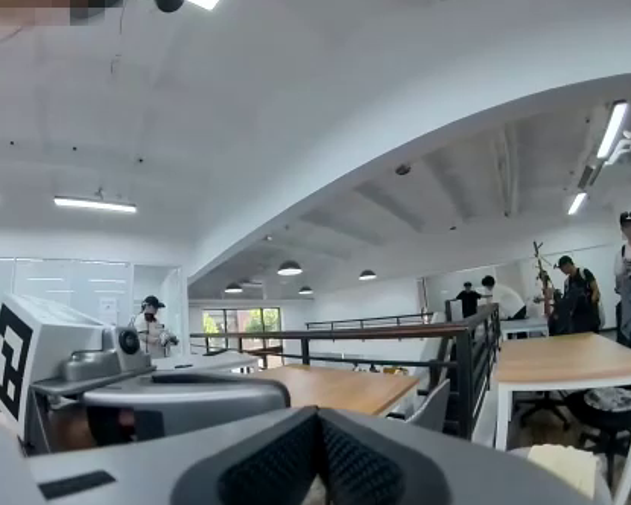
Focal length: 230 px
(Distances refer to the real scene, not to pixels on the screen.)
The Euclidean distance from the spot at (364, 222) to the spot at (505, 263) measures 3.7 metres.
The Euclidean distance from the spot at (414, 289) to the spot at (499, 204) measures 3.1 metres.
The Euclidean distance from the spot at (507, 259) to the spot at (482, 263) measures 0.6 metres.
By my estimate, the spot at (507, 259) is 4.7 metres from the camera.
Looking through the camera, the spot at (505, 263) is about 4.7 metres away.
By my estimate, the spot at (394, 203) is 4.8 metres from the camera.
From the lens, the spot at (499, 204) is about 4.6 metres away.
